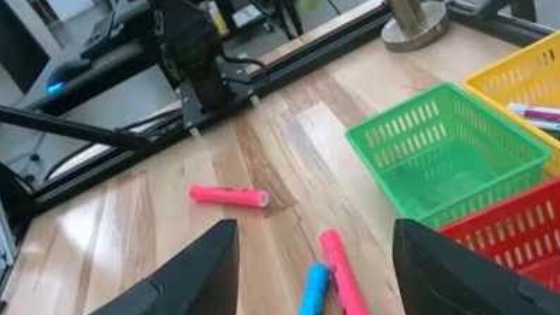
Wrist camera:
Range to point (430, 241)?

around 0.090 metres

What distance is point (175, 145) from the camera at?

around 0.737 metres

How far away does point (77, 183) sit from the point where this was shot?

around 0.736 metres

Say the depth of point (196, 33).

around 0.651 metres

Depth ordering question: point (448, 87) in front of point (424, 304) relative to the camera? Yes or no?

no

